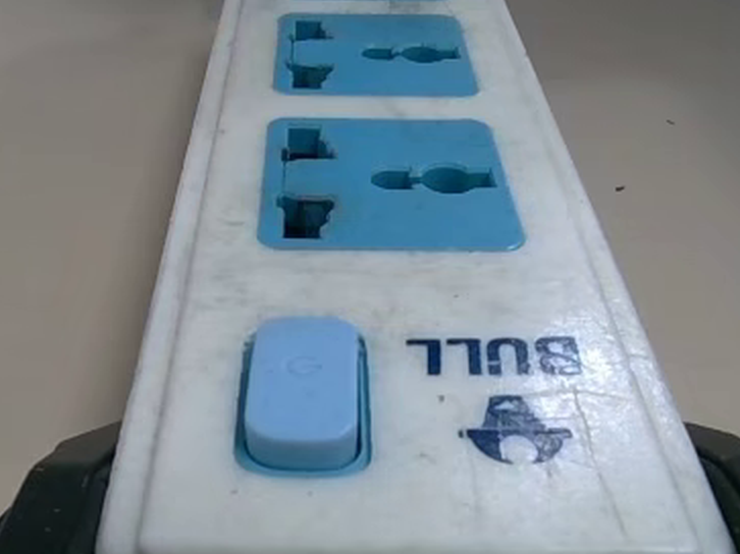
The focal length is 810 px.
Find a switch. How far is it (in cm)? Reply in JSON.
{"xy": [302, 371], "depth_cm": 7.9}
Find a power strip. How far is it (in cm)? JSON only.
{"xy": [408, 479], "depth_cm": 7.3}
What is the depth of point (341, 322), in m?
0.08
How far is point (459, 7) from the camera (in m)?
0.15
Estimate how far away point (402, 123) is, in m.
0.12
